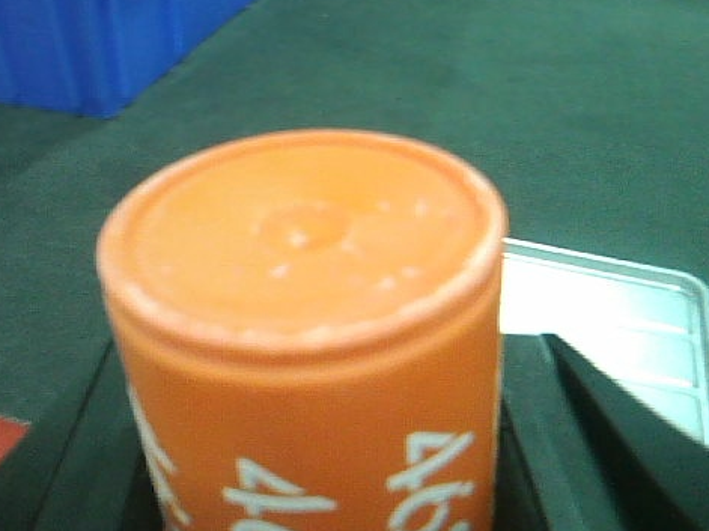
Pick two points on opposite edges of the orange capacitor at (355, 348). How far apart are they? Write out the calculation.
Physical span ≈ 4.1 cm
Endpoints: (119, 348), (502, 348)
Apparent span = 502 - 119 = 383 px
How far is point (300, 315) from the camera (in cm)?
7.0
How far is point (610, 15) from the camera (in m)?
0.856
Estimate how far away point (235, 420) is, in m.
0.072
